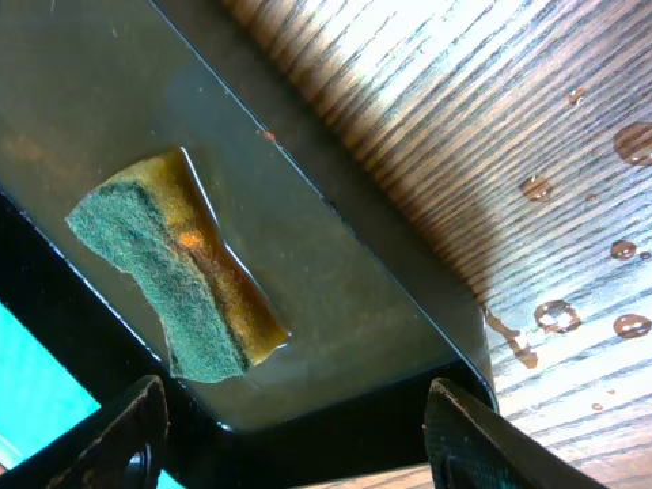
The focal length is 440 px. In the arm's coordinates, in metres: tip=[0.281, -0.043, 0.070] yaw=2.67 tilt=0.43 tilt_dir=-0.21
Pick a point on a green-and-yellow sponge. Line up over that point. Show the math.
Green-and-yellow sponge: at (182, 258)
Spot straight below the gripper: (384, 239)
Offset right in the picture ≈ -0.069 m
Offset up in the picture ≈ -0.012 m
Picture right, in the arm's axes = (cos(yaw), sin(yaw)) = (cos(2.67), sin(2.67)) = (-0.891, 0.454)
Picture up, in the arm's axes = (-sin(yaw), cos(yaw)) = (-0.454, -0.891)
Move = offset right × picture right + offset up × picture up = -0.069 × (-0.891, 0.454) + (-0.012) × (-0.454, -0.891) = (0.067, -0.021) m
Goal = tip + move = (0.281, -0.043) + (0.067, -0.021) = (0.348, -0.064) m
Length of the move = √(0.067² + (-0.021)²) = 0.070 m
Lined up before the move (within 0.02 m)? 0.070 ≥ 0.02, so no
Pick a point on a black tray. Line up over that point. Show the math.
Black tray: at (393, 251)
Spot straight below the gripper: (384, 239)
Offset right in the picture ≈ 0.008 m
Offset up in the picture ≈ 0.012 m (measured in the arm's xy plane; from this camera angle, the point appears below the landing spot)
Picture right, in the arm's axes = (cos(yaw), sin(yaw)) = (cos(2.67), sin(2.67)) = (-0.891, 0.454)
Picture up, in the arm's axes = (-sin(yaw), cos(yaw)) = (-0.454, -0.891)
Move = offset right × picture right + offset up × picture up = 0.008 × (-0.891, 0.454) + 0.012 × (-0.454, -0.891) = (-0.013, -0.007) m
Goal = tip + move = (0.281, -0.043) + (-0.013, -0.007) = (0.268, -0.050) m
Length of the move = √((-0.013)² + (-0.007)²) = 0.015 m
Lined up before the move (within 0.02 m)? 0.015 < 0.02, so yes
